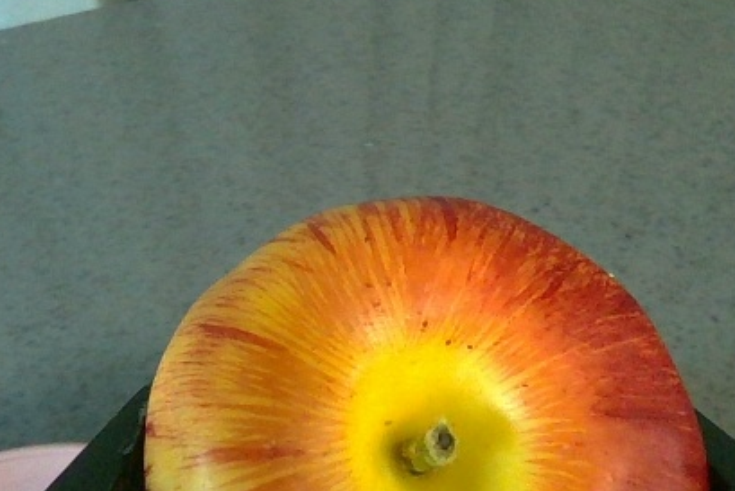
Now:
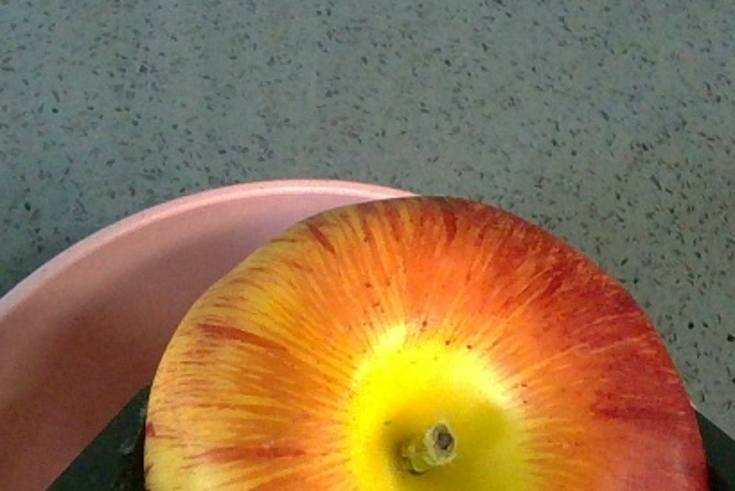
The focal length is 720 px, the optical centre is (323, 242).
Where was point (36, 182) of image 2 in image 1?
hidden
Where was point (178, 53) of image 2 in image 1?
hidden
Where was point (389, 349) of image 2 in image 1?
moved
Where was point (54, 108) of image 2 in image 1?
hidden
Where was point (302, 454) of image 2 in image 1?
moved
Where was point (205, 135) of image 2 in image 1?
hidden
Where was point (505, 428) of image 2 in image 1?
moved
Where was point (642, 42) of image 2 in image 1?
out of view
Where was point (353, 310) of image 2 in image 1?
moved
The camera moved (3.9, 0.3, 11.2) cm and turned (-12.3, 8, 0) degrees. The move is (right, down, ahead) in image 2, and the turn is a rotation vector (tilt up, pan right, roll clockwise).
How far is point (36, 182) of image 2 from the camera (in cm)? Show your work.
Same point in image 1: hidden, so can't triangulate
Depth ≈ 18.9 cm
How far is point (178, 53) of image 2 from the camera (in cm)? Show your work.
Same point in image 1: hidden, so can't triangulate
Depth ≈ 21.8 cm
